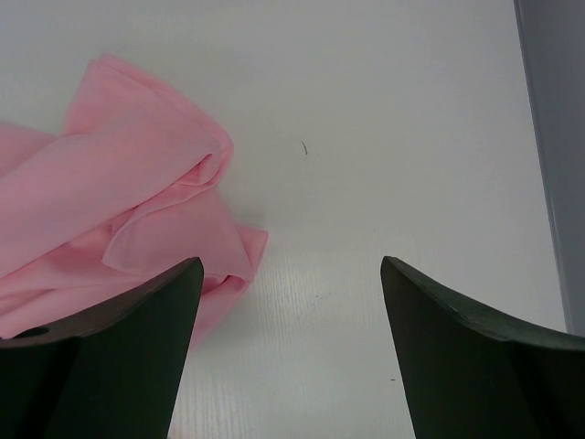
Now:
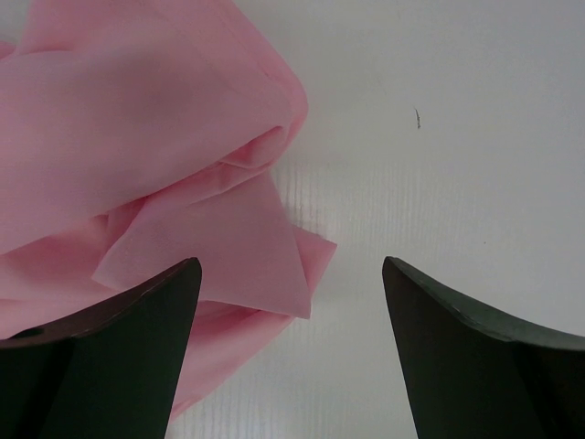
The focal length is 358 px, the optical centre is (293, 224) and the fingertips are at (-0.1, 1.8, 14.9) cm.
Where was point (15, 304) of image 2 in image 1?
[50, 291]
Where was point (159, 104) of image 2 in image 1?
[137, 153]
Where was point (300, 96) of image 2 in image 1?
[226, 139]
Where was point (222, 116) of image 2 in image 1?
[176, 154]
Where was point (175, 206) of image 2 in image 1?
[151, 212]
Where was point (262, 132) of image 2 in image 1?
[201, 159]
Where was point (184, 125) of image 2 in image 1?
[153, 163]
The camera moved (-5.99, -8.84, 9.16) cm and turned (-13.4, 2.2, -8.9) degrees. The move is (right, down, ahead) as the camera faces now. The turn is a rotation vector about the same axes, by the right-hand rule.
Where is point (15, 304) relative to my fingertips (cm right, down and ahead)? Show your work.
Match in image 1: (50, 291)
Lens distortion: small
Without the rotation = (50, 291) rotated by (13.4, -2.2, 8.9) degrees = (29, 167)
Shift in y = 167 - 304 = -137 px
Pixels from centre = 167 - 224 = -57 px
Depth = (focal length · move down - pixels from centre · move ahead) / shift = (358 · (-8.84) - (-57) · 9.16) / (-137) = (-3164.72 - (-522.12)) / (-137) = -2642.6 / (-137) = 19.3 cm
Right of the camera ≈ -15.2 cm
Down from the camera ≈ 4.4 cm
From the fingertips = (right, down, depth) - fingertips = (-15.2, 4.4, 19.3) - (-0.1, 1.8, 14.9) = (-15.1, 2.6, 4.4) cm
Between the fingers? no
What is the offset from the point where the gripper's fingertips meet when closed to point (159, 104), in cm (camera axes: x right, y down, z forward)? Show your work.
Match in image 1: (137, 153)
Lens distortion: small
Without the rotation = (137, 153) rotated by (13.4, -2.2, 8.9) degrees = (127, 30)
Shift in y = 30 - 104 = -74 px
Pixels from centre = 30 - 224 = -194 px
Depth = (focal length · move down - pixels from centre · move ahead) / shift = (358 · (-8.84) - (-194) · 9.16) / (-74) = (-3164.72 - (-1777.04)) / (-74) = -1387.68 / (-74) = 18.8 cm
Right of the camera = (x - centre x) · depth / focal length = (159 - 293) · 18.8 / 358 = -7.0 cm
Down from the camera = (y - centre y) · depth / focal length = (104 - 224) · 18.8 / 358 = -6.3 cm
From the fingertips = (right, down, depth) - fingertips = (-7.0, -6.3, 18.8) - (-0.1, 1.8, 14.9) = (-6.9, -8.1, 3.9) cm
Between the fingers? no
